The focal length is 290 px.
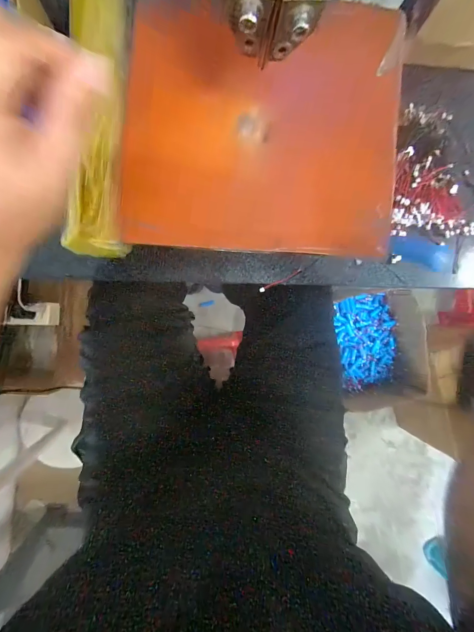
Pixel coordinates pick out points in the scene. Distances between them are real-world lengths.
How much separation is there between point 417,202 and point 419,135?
3.08 inches

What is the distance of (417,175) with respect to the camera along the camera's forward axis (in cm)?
34.1

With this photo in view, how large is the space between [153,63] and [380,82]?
0.183 metres

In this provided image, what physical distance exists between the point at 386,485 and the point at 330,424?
3.059 ft

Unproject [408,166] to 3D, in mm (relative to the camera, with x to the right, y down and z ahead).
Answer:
(200, -174, 343)

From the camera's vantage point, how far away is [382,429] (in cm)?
112.6

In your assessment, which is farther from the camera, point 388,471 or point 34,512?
point 388,471

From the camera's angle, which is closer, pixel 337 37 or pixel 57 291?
pixel 337 37

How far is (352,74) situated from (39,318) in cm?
79.5

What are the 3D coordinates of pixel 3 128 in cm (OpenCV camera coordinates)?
(-10.6, -8.5, 13.3)

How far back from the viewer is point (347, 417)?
3.829ft

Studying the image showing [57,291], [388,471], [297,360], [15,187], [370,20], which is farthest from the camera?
[388,471]

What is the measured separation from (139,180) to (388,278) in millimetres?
309

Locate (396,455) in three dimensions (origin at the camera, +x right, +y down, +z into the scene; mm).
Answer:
(606, 528, 1114)

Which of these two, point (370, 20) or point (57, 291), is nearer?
point (370, 20)

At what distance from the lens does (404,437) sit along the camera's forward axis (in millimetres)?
1089

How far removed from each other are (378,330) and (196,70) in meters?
0.866

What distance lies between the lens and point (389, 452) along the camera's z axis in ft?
3.704

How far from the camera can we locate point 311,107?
0.257 metres

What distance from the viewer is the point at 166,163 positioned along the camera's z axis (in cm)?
27.1

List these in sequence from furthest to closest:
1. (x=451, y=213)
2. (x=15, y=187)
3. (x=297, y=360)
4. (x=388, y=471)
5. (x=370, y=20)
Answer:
(x=388, y=471) > (x=297, y=360) > (x=451, y=213) > (x=370, y=20) > (x=15, y=187)

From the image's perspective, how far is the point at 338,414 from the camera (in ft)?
1.595

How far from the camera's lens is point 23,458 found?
72.0cm
